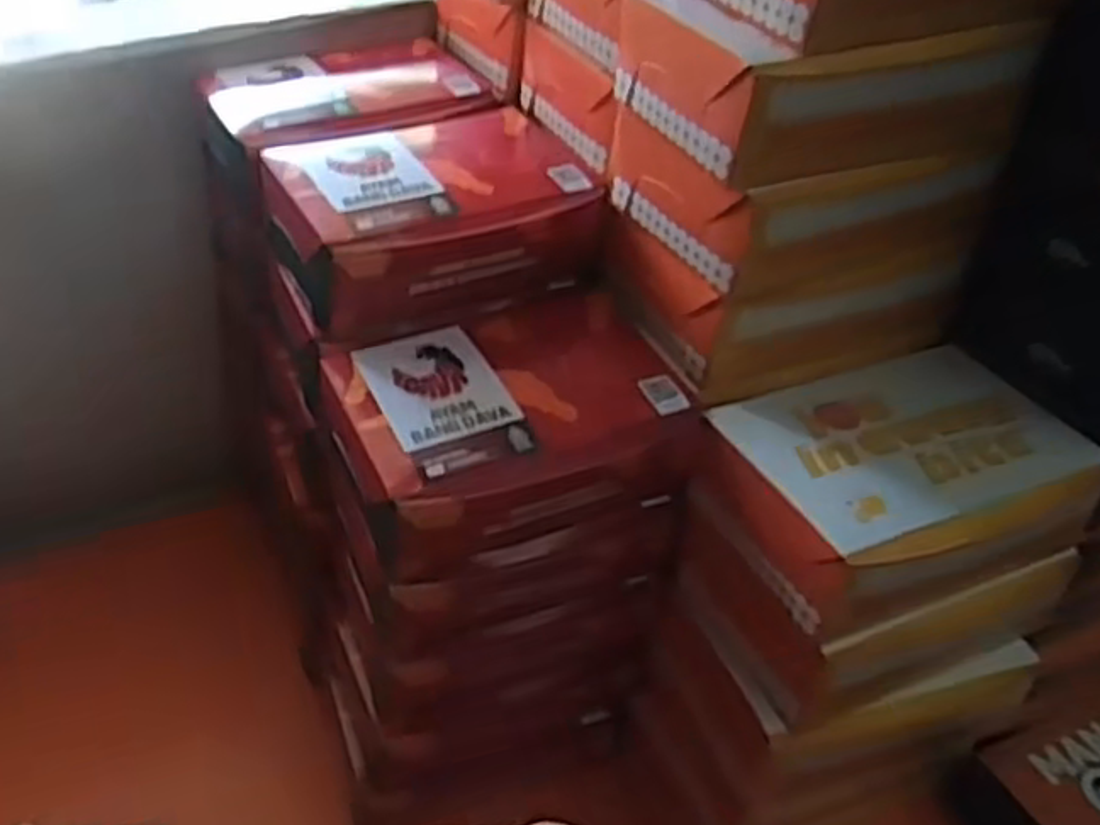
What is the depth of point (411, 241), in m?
0.597
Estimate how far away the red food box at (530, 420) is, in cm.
56.7
